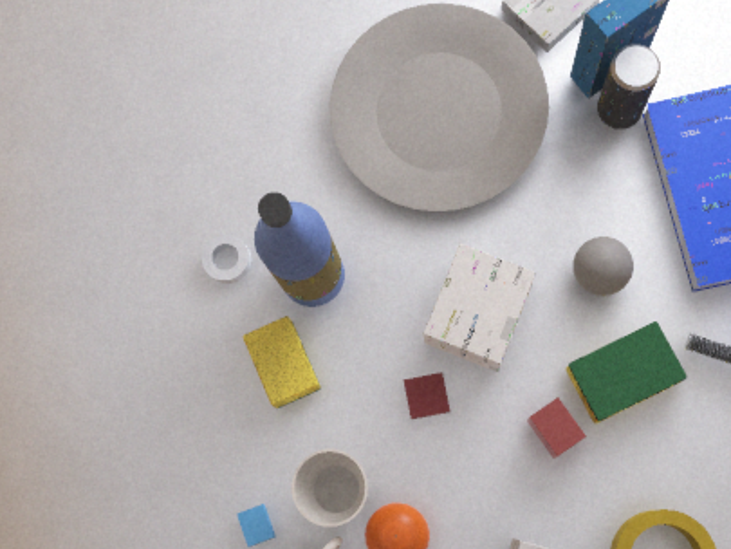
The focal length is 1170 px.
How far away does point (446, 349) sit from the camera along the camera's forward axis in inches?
52.10

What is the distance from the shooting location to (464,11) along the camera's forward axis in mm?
1407

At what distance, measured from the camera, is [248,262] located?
136.9cm

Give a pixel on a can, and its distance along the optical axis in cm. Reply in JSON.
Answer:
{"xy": [629, 85], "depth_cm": 125.7}

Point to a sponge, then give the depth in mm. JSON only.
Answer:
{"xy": [282, 362], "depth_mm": 1322}

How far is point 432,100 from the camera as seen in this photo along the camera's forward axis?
1406mm

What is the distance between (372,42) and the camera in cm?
141.1

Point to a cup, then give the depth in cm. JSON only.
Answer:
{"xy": [329, 488], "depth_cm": 132.0}

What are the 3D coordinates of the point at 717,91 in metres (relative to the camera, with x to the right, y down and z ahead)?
(0.403, -0.210, 1.351)

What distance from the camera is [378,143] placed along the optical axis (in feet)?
4.586

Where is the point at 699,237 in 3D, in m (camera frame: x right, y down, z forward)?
(0.374, -0.041, 1.317)

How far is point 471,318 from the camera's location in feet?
4.200

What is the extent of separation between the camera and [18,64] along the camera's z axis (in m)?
1.462
